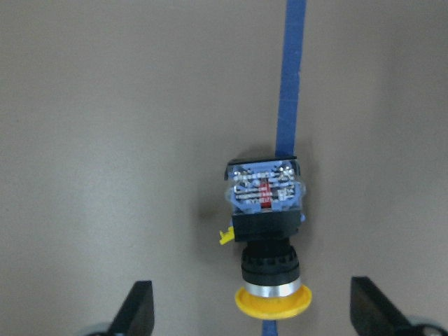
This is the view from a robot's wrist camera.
In tool coordinates, the vertical delta from the gripper's pointing axis to the button near (267, 231) is 3 centimeters up.
